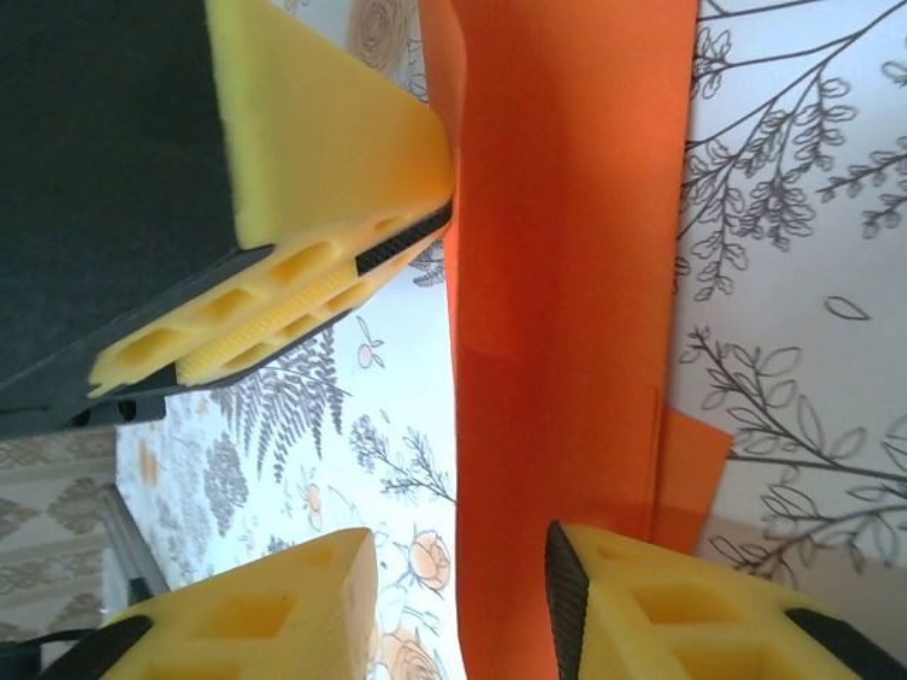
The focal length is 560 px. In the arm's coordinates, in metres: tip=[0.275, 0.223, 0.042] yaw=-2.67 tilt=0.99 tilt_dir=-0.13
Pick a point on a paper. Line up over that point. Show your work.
Paper: at (567, 284)
Spot straight below the gripper: (558, 524)
Gap right in the picture ≈ 0.005 m
Gap up in the picture ≈ 0.047 m
Picture right, in the arm's axes = (cos(yaw), sin(yaw)) = (cos(-2.67), sin(-2.67)) = (-0.891, -0.454)
Picture up, in the arm's axes = (-sin(yaw), cos(yaw)) = (0.454, -0.891)
Move = gap right × picture right + gap up × picture up = 0.005 × (-0.891, -0.454) + 0.047 × (0.454, -0.891) = (0.017, -0.044) m
New position = tip + move = (0.275, 0.223) + (0.017, -0.044) = (0.292, 0.179) m
Length of the move = √(0.017² + (-0.044)²) = 0.047 m
Lined up to begin with (within 0.02 m)? 0.047 ≥ 0.02, so no
